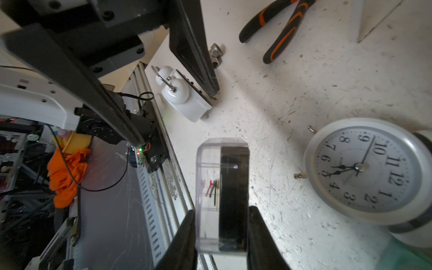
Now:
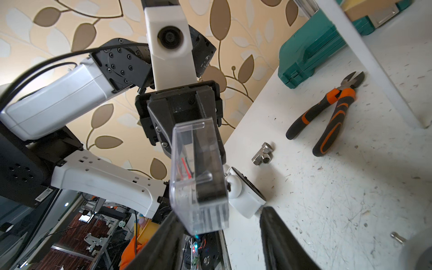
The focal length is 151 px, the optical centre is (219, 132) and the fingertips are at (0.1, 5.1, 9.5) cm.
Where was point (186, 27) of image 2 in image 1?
out of view
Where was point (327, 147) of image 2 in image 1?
[276, 55]
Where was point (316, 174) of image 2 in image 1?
[261, 81]
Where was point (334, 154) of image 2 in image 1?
[281, 63]
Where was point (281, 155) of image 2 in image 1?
[230, 60]
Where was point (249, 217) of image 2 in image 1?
[195, 120]
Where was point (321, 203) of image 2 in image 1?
[260, 107]
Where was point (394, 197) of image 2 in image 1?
[315, 100]
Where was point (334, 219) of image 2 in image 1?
[267, 119]
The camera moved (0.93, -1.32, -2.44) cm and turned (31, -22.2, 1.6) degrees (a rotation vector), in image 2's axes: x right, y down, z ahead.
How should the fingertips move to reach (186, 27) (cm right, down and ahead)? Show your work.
Same point in image 1: out of view, so can't triangulate
Estimated depth ≈ 15.8 cm
Right of the camera ≈ -3.5 cm
Down from the camera ≈ -10.2 cm
From the fingertips = (right, down, depth) − fingertips = (-3.5, -10.2, 15.8) − (0.1, 5.1, 9.5) = (-3.6, -15.3, 6.3) cm
Is that point where the fingertips would close? no
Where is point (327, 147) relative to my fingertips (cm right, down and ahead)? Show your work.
Same point in image 1: (276, 55)
Lens distortion: small, but non-square pixels can throw off triangulation
Estimated depth ≈ 23.0 cm
Right of the camera = (x − centre x) × depth / focal length = (327 − 219) × 23.0 / 151 = 16.5 cm
Down from the camera = (y − centre y) × depth / focal length = (147 − 132) × 23.0 / 151 = 2.3 cm
From the fingertips = (right, down, depth) − fingertips = (16.5, 2.3, 23.0) − (0.1, 5.1, 9.5) = (16.4, -2.8, 13.5) cm
Is that point where the fingertips would close? no
